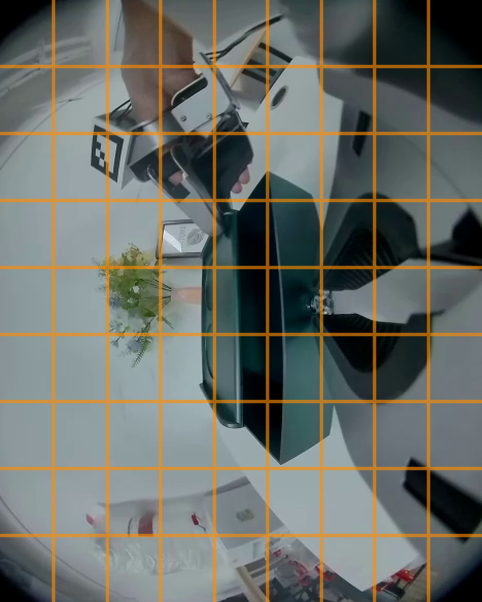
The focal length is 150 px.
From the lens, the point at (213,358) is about 201 mm away.
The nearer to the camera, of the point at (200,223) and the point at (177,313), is the point at (200,223).
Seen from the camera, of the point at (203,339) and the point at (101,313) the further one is the point at (101,313).
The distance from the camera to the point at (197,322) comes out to 521 mm.
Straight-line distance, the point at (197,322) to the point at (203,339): 280 mm.
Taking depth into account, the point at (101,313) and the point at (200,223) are 476 mm apart.
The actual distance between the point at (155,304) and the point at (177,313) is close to 114 mm.
